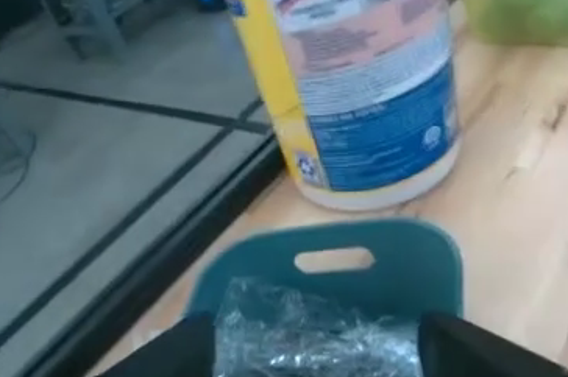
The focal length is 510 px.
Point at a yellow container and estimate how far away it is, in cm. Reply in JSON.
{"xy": [340, 14], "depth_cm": 21.6}
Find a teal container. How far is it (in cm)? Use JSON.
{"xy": [409, 285], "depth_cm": 20.3}
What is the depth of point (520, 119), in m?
0.314
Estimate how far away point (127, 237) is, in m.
1.895
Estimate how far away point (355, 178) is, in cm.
27.8
